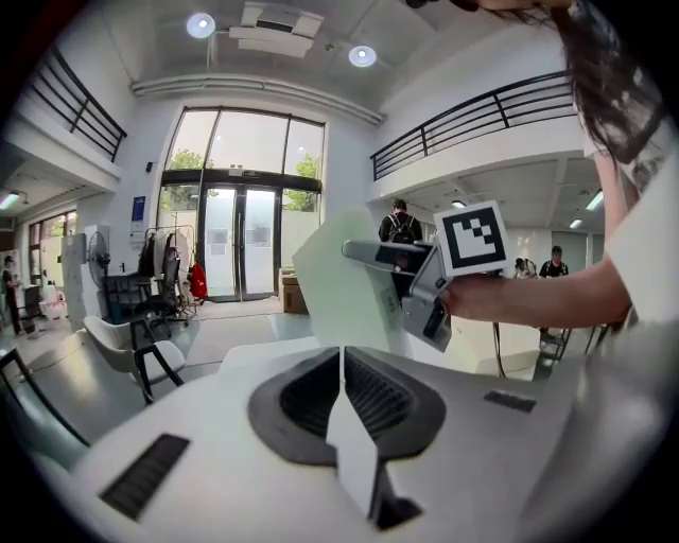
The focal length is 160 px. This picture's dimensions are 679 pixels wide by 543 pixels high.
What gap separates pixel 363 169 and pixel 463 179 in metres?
2.371

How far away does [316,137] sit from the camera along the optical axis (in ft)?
11.004

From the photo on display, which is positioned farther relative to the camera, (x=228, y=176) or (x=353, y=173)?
(x=353, y=173)

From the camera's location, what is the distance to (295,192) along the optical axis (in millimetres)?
3330

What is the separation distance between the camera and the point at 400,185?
2.922 meters

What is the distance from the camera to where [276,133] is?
2.896 metres

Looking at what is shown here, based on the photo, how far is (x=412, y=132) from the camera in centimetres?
256.0

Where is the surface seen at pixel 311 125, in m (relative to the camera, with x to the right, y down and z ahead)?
(-0.745, -3.650, 3.247)

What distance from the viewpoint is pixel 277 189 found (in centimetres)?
310.2

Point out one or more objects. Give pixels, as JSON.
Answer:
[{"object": "green box", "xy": [340, 286]}]

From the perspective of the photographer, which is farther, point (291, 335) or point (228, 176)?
point (228, 176)

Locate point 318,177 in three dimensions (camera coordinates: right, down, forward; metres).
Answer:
(-0.519, -2.165, 3.512)

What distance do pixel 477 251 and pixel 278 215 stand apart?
3.570 meters

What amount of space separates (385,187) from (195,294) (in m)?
4.334

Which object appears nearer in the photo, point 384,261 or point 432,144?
point 384,261

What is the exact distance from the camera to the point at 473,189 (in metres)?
2.691

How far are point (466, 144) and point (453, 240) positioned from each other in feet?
9.701

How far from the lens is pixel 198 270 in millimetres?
2244
